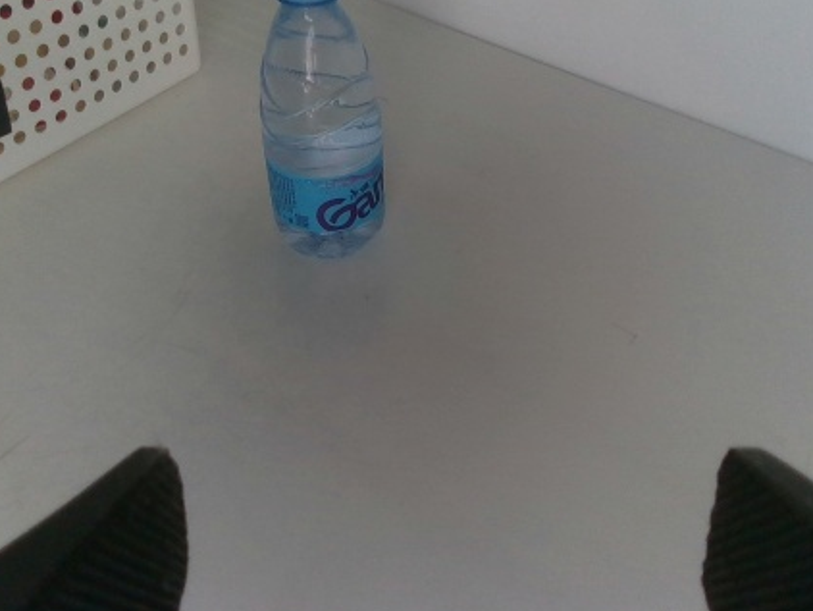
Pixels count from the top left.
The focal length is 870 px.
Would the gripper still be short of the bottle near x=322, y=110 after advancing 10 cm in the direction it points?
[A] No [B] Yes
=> B
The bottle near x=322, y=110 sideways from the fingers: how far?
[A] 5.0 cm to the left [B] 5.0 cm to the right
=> A
